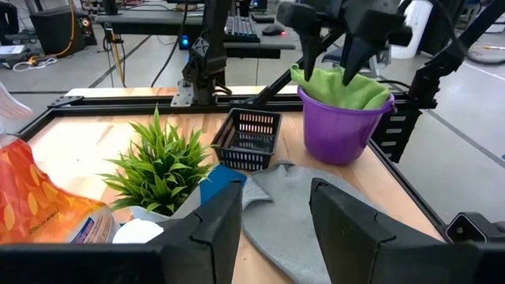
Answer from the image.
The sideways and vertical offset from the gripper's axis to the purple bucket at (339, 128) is 133 mm right and 67 mm down.
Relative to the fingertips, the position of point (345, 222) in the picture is lower.
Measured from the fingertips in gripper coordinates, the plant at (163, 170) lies 108 mm left, 64 mm down and 152 mm forward.
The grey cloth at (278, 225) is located 273 mm from the end effector's fingertips.
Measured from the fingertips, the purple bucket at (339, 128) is 355 mm away.
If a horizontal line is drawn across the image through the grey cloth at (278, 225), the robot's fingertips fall above it.
